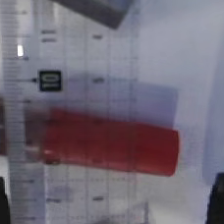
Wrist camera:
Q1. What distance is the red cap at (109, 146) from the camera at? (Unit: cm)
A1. about 11.8 cm

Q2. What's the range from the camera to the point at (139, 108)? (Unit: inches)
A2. about 4.9 in

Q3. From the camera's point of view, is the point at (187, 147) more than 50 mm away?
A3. yep

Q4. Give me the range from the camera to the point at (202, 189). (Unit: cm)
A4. about 13.3 cm

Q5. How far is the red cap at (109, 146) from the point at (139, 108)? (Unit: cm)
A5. about 1.4 cm

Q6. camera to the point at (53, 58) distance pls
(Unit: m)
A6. about 0.114 m

